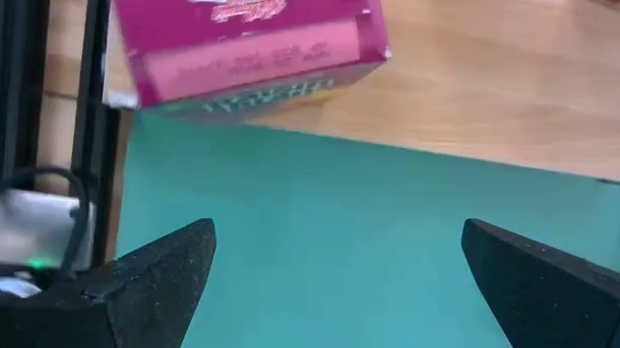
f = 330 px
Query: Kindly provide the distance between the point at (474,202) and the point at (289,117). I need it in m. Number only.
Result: 0.18
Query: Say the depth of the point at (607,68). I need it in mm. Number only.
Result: 233
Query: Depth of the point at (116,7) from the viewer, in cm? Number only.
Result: 8
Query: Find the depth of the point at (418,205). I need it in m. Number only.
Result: 0.28
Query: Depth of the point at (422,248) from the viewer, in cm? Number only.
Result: 28
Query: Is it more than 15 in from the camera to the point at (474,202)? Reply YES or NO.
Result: NO
